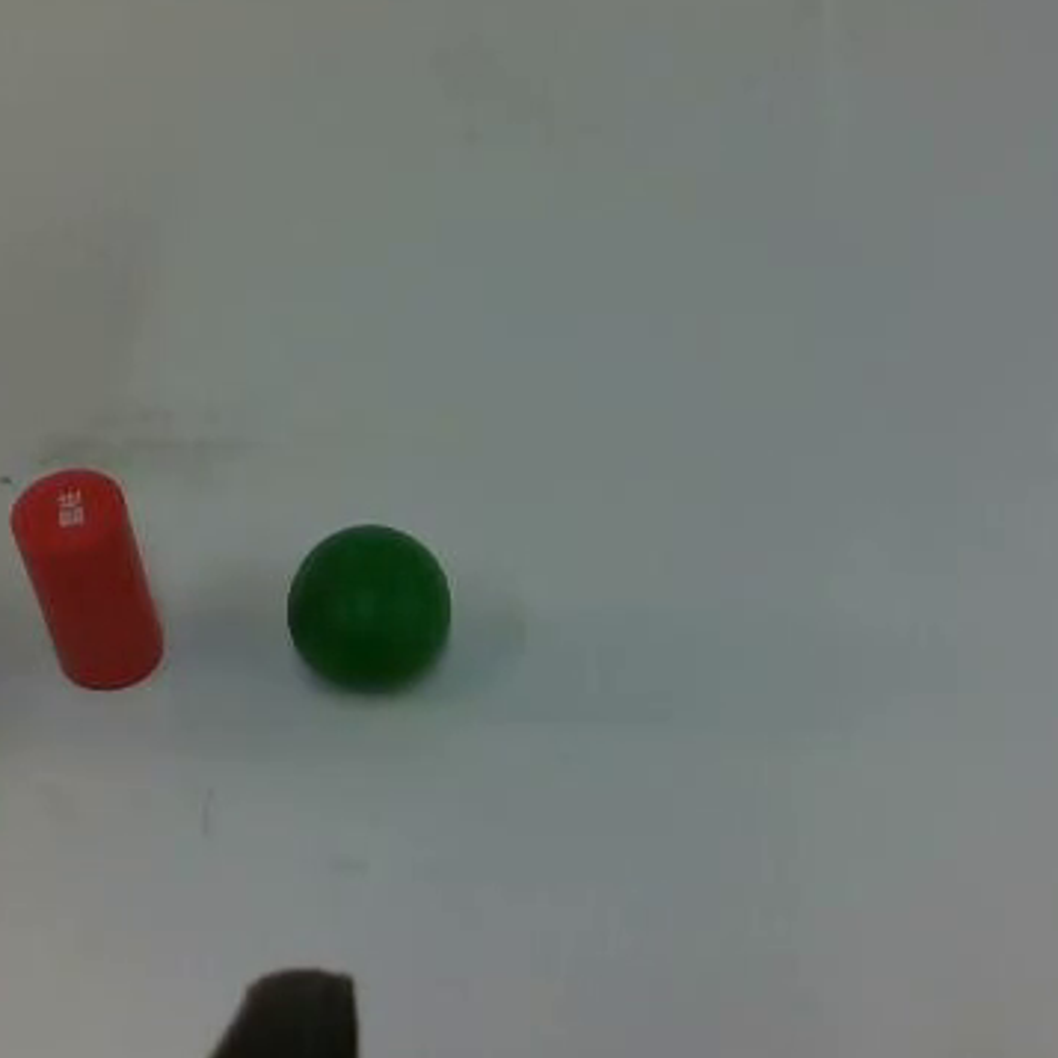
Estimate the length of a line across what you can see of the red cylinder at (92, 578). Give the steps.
Physical size ≈ 2.7 cm
Endpoints: (38, 597), (142, 562)
Size in pixels = √((142 - 38)² + (597 - 562)²) = 110 px
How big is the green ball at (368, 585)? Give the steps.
Physical size ≈ 4.3 cm
Endpoints: (368, 526), (368, 691)
Size in pixels = 691 - 526 = 165 px
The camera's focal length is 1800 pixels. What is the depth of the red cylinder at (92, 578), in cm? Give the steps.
Distance = focal length × physical size / size in pixels = 1800 × 2.7 / 110 = 44.2 cm
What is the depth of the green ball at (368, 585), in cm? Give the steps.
Distance = focal length × physical size / size in pixels = 1800 × 4.3 / 165 = 46.9 cm
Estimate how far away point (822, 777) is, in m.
0.460
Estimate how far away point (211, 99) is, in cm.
66.1
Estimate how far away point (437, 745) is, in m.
0.471
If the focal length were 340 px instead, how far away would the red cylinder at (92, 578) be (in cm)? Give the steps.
Distance = focal length × physical size / size in pixels = 340 × 2.7 / 110 = 8.3 cm
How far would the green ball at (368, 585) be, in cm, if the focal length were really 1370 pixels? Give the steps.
Distance = focal length × physical size / size in pixels = 1370 × 4.3 / 165 = 35.7 cm
